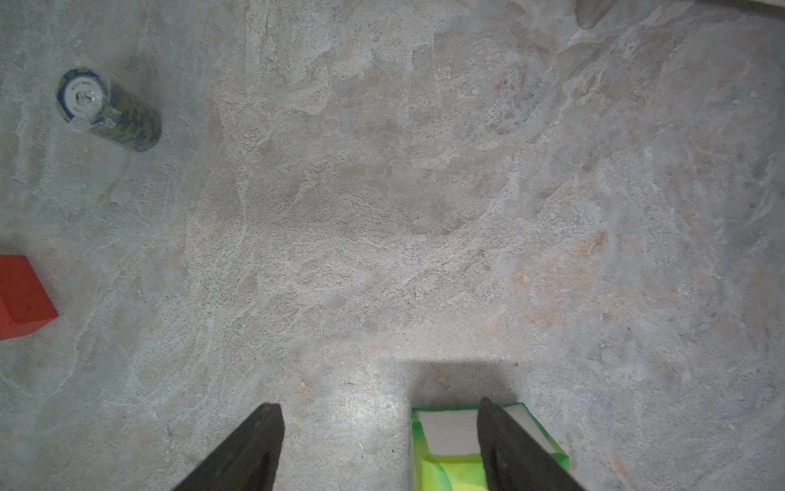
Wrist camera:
Operator: Compute the distance along the gripper's forward axis from the finger tips to the patterned can near [96, 104]. In mm, please.
Robot: about 147 mm
Operator: Q: in the gripper frame, how should the end effector translate to align with the patterned can near [96, 104]? In mm, please.
Robot: left by 193 mm, up by 90 mm
